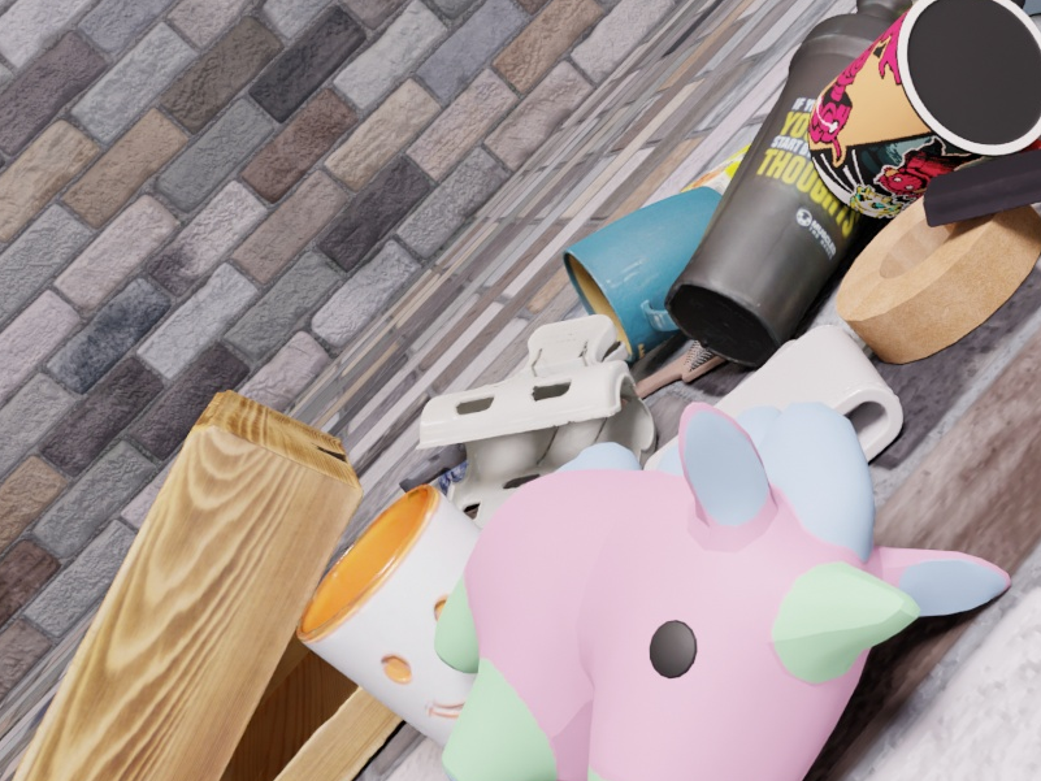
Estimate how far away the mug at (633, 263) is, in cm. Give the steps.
Edge pixels: (570, 281), (721, 197)
Physical span ≈ 10.9 cm
Span in the image = sqrt((721 - 570)^2 + (281 - 197)^2) = 173 px
Focal length ≈ 1190 px
Depth = focal length * physical span / span in the image = 1190 * 10.9 / 173 = 75.0 cm
